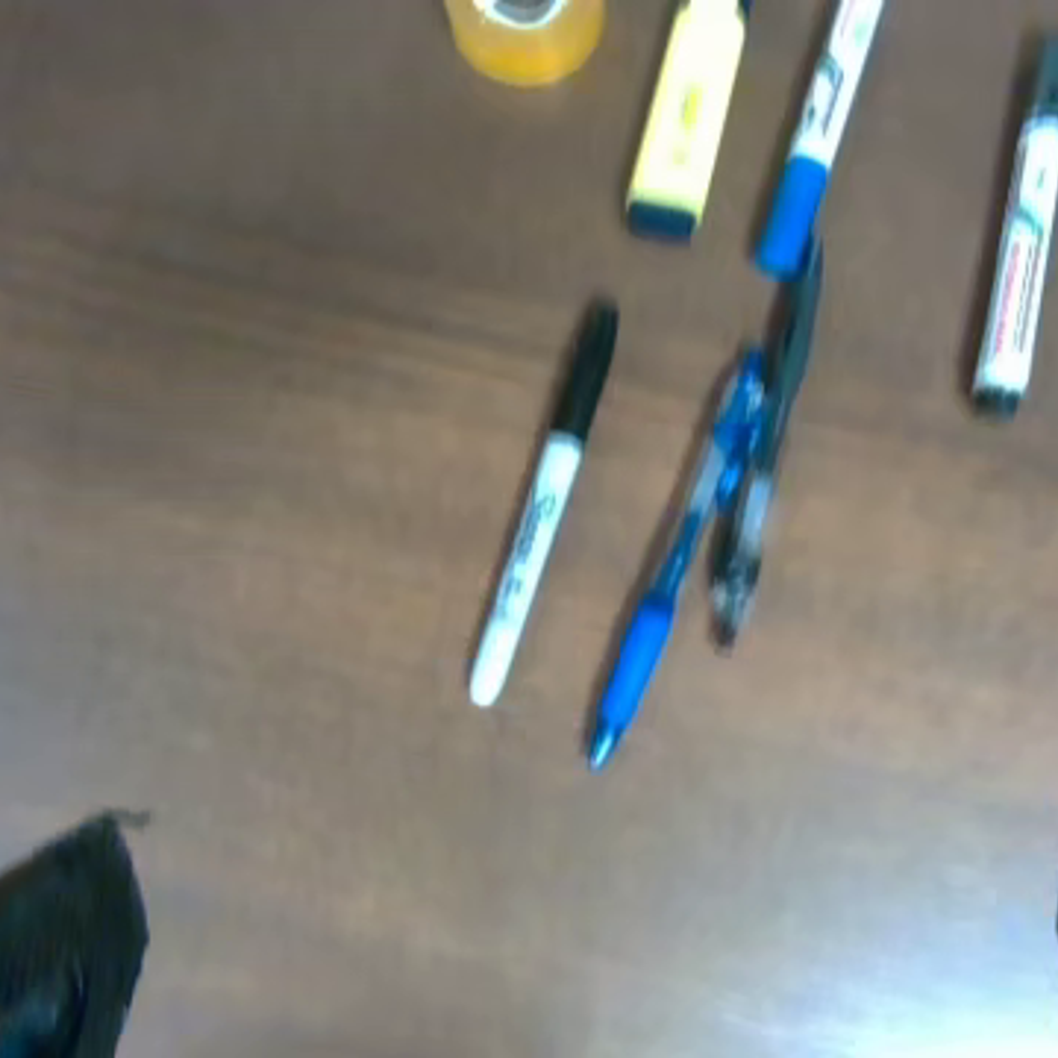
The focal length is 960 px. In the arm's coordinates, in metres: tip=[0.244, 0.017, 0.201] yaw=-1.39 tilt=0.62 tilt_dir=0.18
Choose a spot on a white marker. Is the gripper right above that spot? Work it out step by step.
White marker: at (556, 465)
Where the gripper would land: (614, 761)
Offset right in the image ≈ -0.020 m
Offset up in the image ≈ 0.093 m
Image right, in the arm's axes = (cos(yaw), sin(yaw)) = (cos(-1.39), sin(-1.39)) = (0.180, -0.984)
Image up, in the arm's axes = (-sin(yaw), cos(yaw)) = (0.984, 0.180)
Move = offset right × image right + offset up × image up = -0.020 × (0.180, -0.984) + 0.093 × (0.984, 0.180) = (0.088, 0.036) m
Target = tip + move = (0.244, 0.017) + (0.088, 0.036) = (0.332, 0.053) m
Length of the move = √(0.088² + 0.036²) = 0.095 m
Lined up (within 0.02 m)? 0.095 ≥ 0.02, so no
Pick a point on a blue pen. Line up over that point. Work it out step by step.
Blue pen: at (721, 468)
Where the gripper would land: (614, 761)
Offset right in the image ≈ 0.034 m
Offset up in the image ≈ 0.093 m
Image right, in the arm's axes = (cos(yaw), sin(yaw)) = (cos(-1.39), sin(-1.39)) = (0.180, -0.984)
Image up, in the arm's axes = (-sin(yaw), cos(yaw)) = (0.984, 0.180)
Move = offset right × image right + offset up × image up = 0.034 × (0.180, -0.984) + 0.093 × (0.984, 0.180) = (0.098, -0.017) m
Target = tip + move = (0.244, 0.017) + (0.098, -0.017) = (0.342, 0.000) m
Length of the move = √(0.098² + (-0.017)²) = 0.099 m
Lined up to begin with (within 0.02 m)? 0.099 ≥ 0.02, so no
